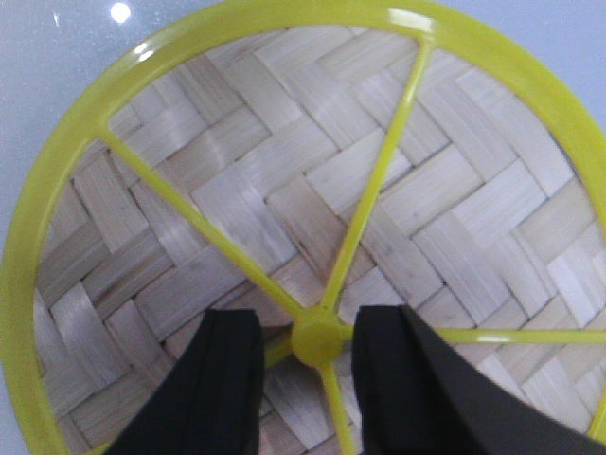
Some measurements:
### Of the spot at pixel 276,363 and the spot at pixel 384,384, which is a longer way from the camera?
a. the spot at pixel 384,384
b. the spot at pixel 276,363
b

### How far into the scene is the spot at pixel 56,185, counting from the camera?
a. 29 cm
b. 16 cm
b

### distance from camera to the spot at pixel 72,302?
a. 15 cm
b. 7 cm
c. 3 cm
a

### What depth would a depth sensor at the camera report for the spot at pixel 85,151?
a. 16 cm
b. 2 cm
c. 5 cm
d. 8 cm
a

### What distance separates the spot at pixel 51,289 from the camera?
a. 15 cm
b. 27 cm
a

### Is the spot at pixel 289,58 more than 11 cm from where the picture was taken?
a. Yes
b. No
a

